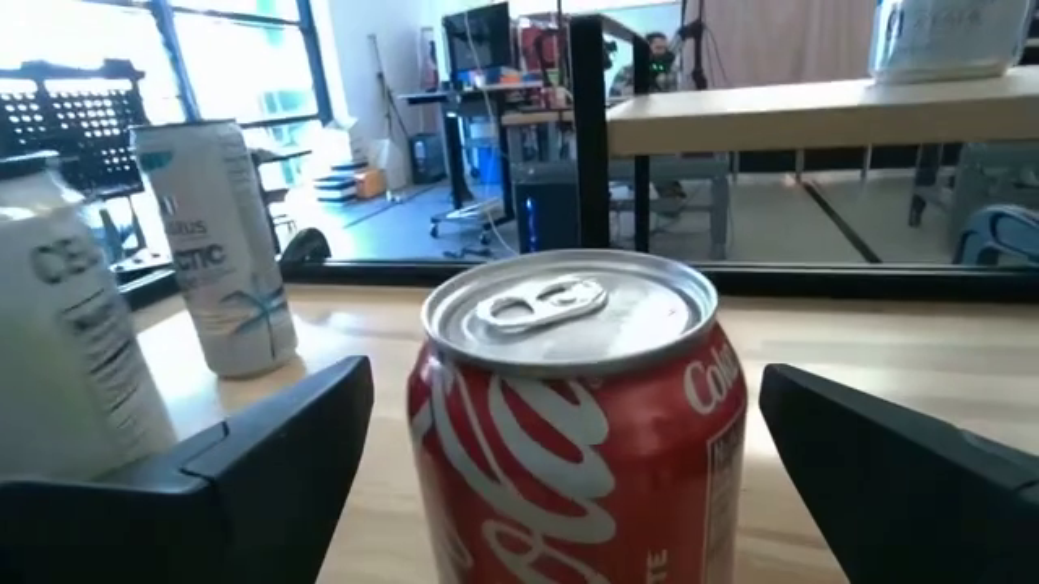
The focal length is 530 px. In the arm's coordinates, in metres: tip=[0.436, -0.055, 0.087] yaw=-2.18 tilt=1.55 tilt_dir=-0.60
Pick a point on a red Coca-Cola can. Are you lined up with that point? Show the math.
Red Coca-Cola can: at (578, 386)
Where the gripper would land, going straight down: (580, 380)
Gap right in the picture ~ 0.000 m
Gap up in the picture ~ -0.031 m
Picture right, in the arm's axes = (cos(yaw), sin(yaw)) = (cos(-2.18), sin(-2.18)) = (-0.572, -0.820)
Picture up, in the arm's axes = (-sin(yaw), cos(yaw)) = (0.820, -0.572)
Move = gap right * picture right + gap up * picture up = 0.000 * (-0.572, -0.820) + (-0.031) * (0.820, -0.572) = (-0.025, 0.018) m
Target = tip + move = (0.436, -0.055) + (-0.025, 0.018) = (0.411, -0.037) m
Distance to move = sqrt((-0.025)**2 + 0.018**2) = 0.031 m
Lined up (within 0.02 m)? 0.031 >= 0.02, so no
